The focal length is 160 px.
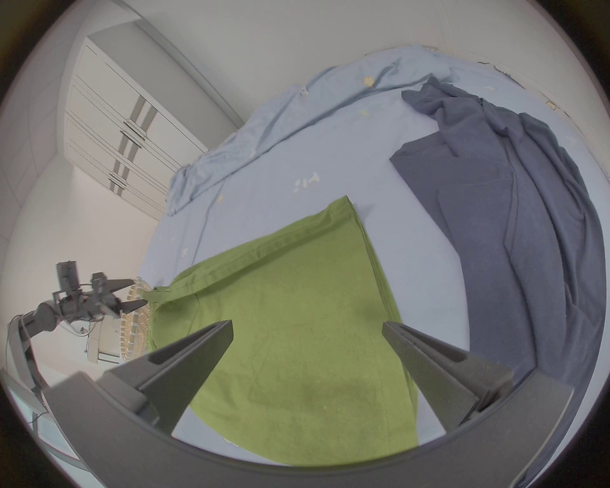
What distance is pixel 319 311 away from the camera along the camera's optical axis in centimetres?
16.0

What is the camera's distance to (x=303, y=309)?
169mm

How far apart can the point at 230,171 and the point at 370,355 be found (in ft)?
1.950

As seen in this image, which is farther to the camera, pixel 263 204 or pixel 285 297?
pixel 263 204

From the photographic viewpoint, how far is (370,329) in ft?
0.428

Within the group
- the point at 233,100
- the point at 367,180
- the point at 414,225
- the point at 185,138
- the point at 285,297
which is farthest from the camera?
the point at 233,100

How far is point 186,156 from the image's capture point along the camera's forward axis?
3.285 feet

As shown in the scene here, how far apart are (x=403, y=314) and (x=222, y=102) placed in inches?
68.45

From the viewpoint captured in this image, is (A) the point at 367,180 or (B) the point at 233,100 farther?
(B) the point at 233,100

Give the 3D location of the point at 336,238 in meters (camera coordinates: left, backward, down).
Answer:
(-0.037, -0.189, -0.006)

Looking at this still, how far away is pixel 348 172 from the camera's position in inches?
9.29

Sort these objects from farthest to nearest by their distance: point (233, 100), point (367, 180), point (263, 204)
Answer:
point (233, 100)
point (263, 204)
point (367, 180)

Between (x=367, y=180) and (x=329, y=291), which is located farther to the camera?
(x=367, y=180)

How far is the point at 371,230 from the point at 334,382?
15.8 centimetres

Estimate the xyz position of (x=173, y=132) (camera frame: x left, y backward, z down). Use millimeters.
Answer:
(905, -803, -769)

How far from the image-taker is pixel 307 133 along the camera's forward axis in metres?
0.367

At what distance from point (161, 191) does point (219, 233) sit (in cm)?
167.0

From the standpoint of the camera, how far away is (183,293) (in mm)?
231

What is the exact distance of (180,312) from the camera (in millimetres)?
250

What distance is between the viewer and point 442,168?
15.3 cm

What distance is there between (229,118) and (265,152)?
4.100ft

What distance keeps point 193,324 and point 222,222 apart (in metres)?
0.232

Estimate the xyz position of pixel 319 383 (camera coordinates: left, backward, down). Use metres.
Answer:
(-0.013, -0.123, 0.128)
